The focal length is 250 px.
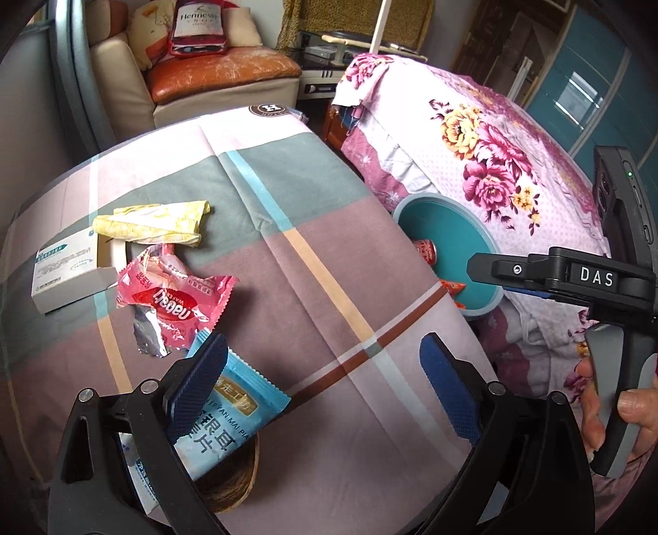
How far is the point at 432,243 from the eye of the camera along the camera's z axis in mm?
468

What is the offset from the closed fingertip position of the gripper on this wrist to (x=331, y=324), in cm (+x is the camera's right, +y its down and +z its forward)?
(0.9, 1.4, 8.3)

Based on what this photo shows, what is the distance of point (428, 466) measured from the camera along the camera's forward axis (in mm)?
157

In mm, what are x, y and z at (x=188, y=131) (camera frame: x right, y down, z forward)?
(-211, -216, 317)

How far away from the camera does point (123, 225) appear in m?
0.19

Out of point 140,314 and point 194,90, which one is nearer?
point 140,314

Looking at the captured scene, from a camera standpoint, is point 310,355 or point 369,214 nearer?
point 310,355

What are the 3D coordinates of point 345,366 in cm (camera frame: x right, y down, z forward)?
(1.9, 8.1, 19.6)

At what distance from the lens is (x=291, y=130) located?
35.3 cm

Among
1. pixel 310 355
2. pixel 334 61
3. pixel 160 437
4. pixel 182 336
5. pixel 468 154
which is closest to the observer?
pixel 160 437

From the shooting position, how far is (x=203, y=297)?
0.18 meters

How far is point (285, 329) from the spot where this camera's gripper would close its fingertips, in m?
0.08

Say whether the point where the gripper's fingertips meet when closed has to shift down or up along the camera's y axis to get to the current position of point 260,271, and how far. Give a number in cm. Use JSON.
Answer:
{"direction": "up", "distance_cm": 3.1}

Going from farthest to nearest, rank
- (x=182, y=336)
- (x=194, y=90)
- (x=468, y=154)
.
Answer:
(x=194, y=90), (x=468, y=154), (x=182, y=336)

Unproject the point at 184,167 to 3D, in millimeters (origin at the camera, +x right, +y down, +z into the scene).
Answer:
(-179, -131, 277)

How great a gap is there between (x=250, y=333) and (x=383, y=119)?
2.089ft

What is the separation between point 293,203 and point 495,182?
17.13 inches

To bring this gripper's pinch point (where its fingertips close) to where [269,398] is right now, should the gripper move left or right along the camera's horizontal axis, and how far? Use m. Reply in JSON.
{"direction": "left", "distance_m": 0.030}

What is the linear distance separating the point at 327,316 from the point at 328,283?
3.3 centimetres

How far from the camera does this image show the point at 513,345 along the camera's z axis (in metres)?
0.48

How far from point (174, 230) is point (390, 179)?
24.33 inches

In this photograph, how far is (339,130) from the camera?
2.682 feet

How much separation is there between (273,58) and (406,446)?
126.8 cm

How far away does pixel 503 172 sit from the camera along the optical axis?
15.59 inches

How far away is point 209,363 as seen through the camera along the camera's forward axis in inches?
3.59

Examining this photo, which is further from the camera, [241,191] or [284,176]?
[284,176]

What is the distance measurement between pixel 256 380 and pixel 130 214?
0.22 metres
